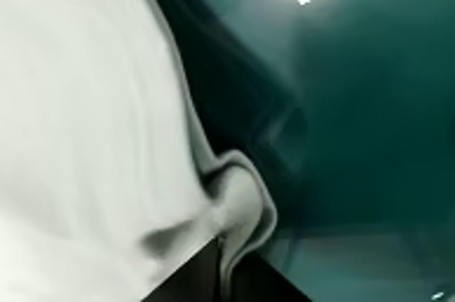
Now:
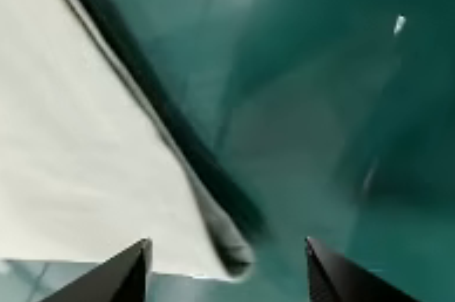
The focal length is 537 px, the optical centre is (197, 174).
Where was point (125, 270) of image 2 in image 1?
on the gripper
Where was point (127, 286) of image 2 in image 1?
on the gripper
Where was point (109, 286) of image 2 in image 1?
on the gripper
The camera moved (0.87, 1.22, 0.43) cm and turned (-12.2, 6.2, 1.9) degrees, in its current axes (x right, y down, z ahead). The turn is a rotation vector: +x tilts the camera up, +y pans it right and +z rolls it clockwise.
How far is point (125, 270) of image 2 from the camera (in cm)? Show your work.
Match in image 1: it moves with the camera, so can't triangulate
Depth by eye ≈ 14.0 cm
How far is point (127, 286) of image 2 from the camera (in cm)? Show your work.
Match in image 1: it moves with the camera, so can't triangulate
Depth by eye ≈ 13.9 cm
